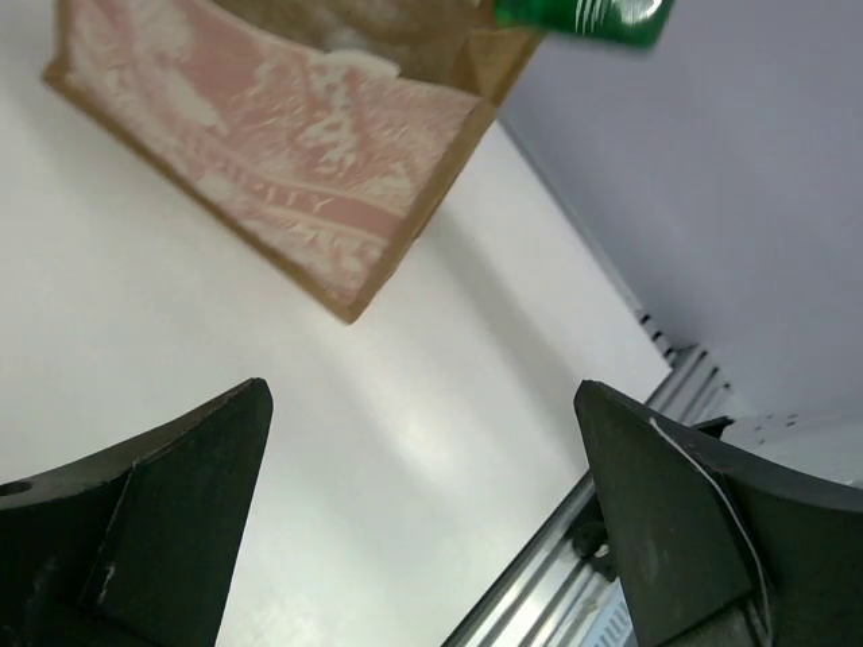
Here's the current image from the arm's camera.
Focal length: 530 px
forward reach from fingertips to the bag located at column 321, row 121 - 8.3 inches.
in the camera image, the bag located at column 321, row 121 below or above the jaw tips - Above.
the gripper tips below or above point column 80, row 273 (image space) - Below.
